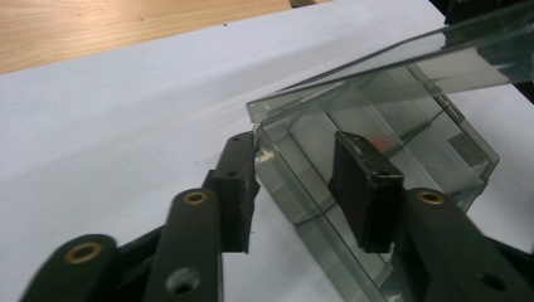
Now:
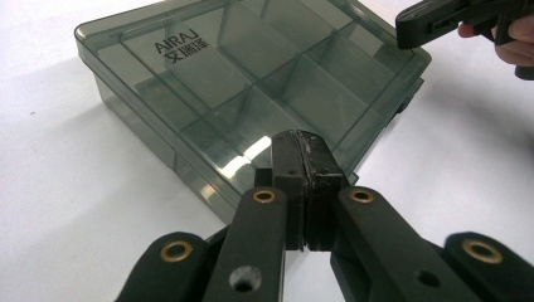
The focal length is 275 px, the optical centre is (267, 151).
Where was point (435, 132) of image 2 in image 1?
[486, 210]
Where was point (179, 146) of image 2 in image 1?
[320, 222]
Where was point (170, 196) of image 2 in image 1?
[289, 245]
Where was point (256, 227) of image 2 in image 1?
on the gripper
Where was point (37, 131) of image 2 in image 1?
[199, 177]
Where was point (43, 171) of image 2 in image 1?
hidden
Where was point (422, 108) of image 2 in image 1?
hidden
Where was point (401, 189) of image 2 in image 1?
hidden
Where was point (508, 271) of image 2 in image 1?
on the gripper
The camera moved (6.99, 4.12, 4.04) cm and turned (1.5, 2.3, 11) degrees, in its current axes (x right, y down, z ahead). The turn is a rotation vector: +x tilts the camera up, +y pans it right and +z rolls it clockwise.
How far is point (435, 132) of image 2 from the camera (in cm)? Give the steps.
In image 1: (486, 210)
Lens distortion: small
Corrected for the turn = (486, 210) rotated by (-1.5, -2.3, -11) degrees = (477, 175)
Parallax in y = 175 - 132 = 43 px
Pixels from centre = 175 - 151 = 24 px
Depth = (focal length · move down - pixels from centre · move ahead) / parallax = (275 · 4.12 - 24 · 4.04) / 43 = (1133 - 96.96) / 43 = 1036.04 / 43 = 24.1 cm
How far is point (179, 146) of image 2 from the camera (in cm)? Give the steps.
In image 1: (320, 222)
Lens distortion: small
Corrected for the turn = (320, 222) rotated by (-1.5, -2.3, -11) degrees = (322, 219)
Parallax in x = 322 - 179 = 143 px
Pixels from centre = 322 - 267 = 55 px
Depth = (focal length · move right - pixels from centre · move ahead) / parallax = (275 · 6.99 - 55 · 4.04) / 143 = (1922.25 - 222.2) / 143 = 1700.05 / 143 = 11.9 cm
